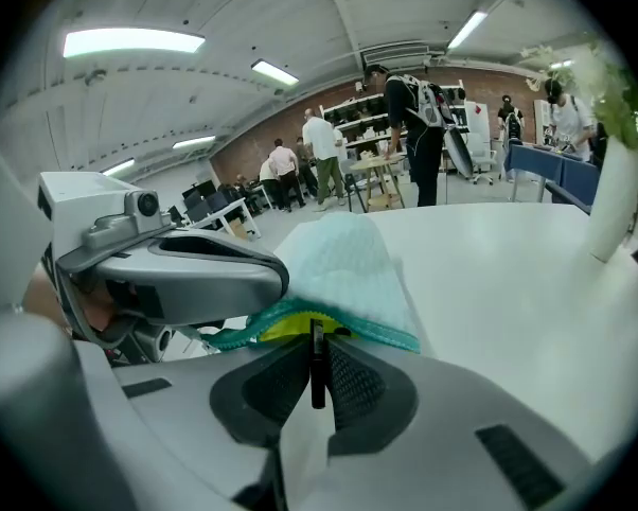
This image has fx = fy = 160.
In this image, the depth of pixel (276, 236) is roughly 2.65 m.
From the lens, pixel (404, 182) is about 2.93 m away.
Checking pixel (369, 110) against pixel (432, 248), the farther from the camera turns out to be pixel (369, 110).
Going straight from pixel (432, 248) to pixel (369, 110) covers 3.80 m.
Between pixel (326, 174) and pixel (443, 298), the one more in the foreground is pixel (443, 298).
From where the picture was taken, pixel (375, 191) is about 2.45 m away.
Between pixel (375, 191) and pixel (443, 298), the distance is 2.68 m.
